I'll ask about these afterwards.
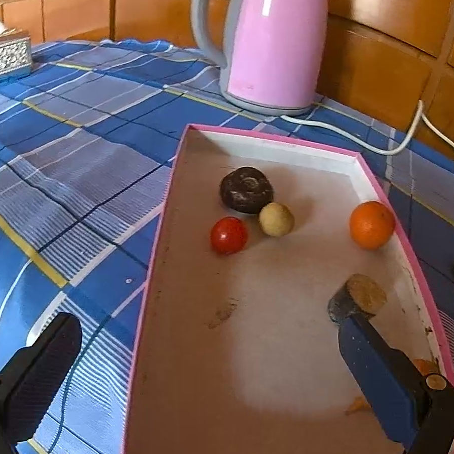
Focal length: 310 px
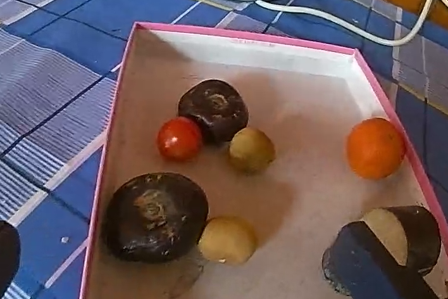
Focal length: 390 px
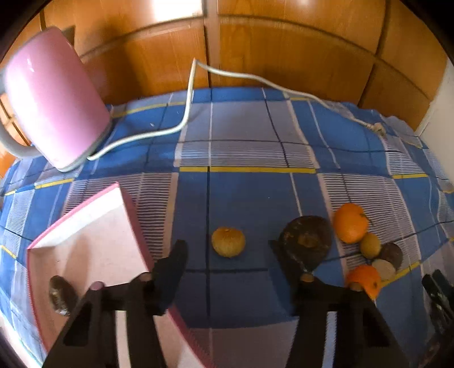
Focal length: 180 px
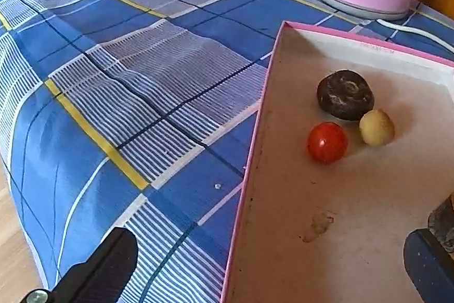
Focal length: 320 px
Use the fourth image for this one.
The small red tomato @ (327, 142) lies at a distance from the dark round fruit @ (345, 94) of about 2.0 inches.
